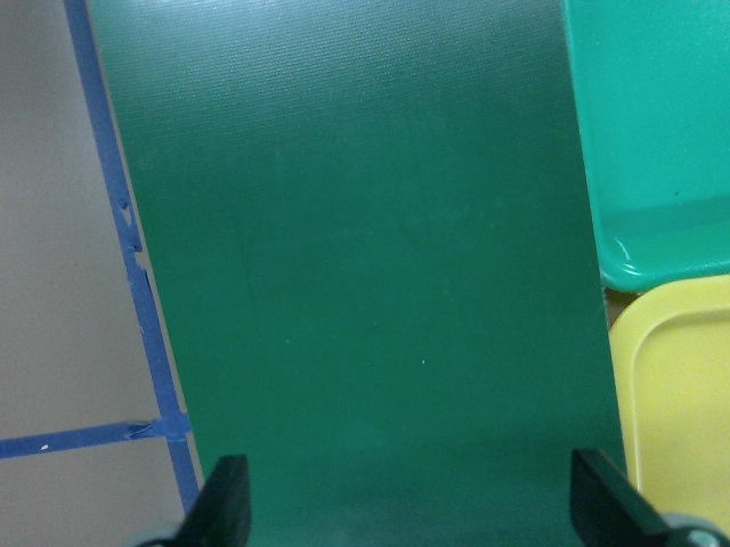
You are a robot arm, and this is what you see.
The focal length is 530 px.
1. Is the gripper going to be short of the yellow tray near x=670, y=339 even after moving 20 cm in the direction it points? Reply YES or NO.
NO.
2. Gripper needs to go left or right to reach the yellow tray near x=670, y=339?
Right.
